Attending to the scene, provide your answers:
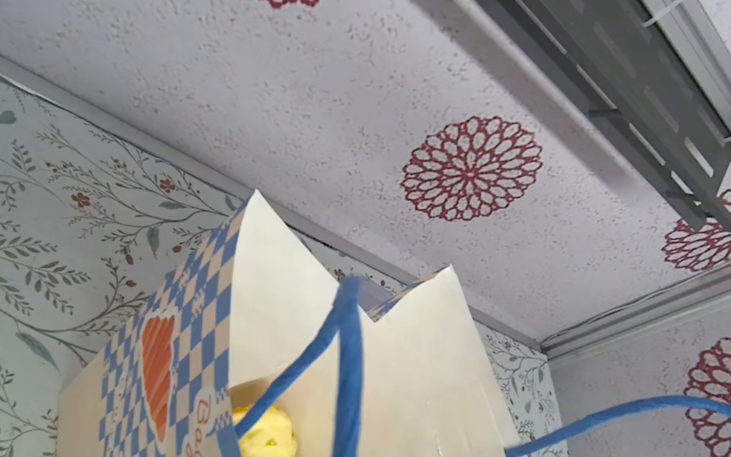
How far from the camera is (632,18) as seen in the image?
451mm

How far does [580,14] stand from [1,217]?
1.565 ft

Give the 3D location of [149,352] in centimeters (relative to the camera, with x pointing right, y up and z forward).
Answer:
(-10.8, -5.8, 23.5)

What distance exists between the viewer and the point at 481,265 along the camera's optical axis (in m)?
0.791

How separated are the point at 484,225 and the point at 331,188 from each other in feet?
0.744

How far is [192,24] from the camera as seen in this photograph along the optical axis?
47.4 centimetres

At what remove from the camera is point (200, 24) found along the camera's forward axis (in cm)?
47.5

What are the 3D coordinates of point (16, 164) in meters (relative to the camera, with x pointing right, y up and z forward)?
(-0.302, 0.051, 0.419)

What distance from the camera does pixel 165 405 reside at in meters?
0.203

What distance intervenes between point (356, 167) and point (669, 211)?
1.425ft

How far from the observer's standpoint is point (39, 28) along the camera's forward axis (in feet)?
1.512

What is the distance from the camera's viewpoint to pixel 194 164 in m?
0.556

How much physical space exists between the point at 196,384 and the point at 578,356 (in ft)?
3.023

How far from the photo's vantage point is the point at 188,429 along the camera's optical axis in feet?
0.596

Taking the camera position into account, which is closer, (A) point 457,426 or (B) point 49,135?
(A) point 457,426

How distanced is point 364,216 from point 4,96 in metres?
0.412

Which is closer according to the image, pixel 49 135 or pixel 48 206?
pixel 48 206

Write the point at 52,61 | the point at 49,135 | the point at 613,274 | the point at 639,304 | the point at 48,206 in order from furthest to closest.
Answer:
the point at 639,304 > the point at 613,274 > the point at 52,61 > the point at 49,135 > the point at 48,206

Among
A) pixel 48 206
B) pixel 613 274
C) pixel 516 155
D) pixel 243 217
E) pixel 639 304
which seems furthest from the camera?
pixel 639 304

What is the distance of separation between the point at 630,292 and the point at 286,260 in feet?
2.593

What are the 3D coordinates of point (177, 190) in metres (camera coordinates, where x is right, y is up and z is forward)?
(-0.201, 0.036, 0.522)

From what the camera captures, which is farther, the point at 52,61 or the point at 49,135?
the point at 52,61

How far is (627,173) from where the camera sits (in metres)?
0.655
